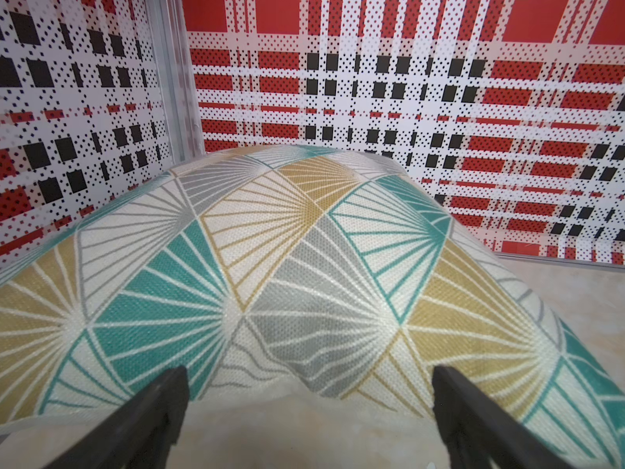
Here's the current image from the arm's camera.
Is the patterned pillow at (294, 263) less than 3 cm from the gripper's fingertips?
no
